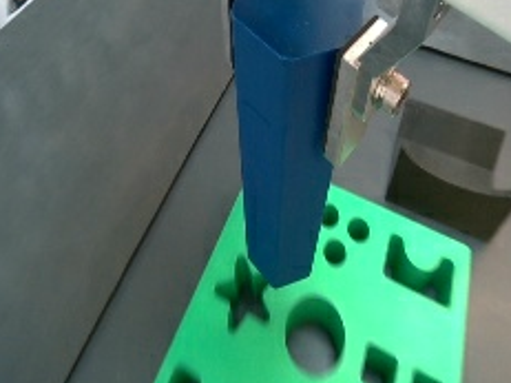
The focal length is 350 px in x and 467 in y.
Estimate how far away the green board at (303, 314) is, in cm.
31.4
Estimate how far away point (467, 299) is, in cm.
36.3
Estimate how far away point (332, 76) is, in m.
0.128
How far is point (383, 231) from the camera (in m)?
0.347
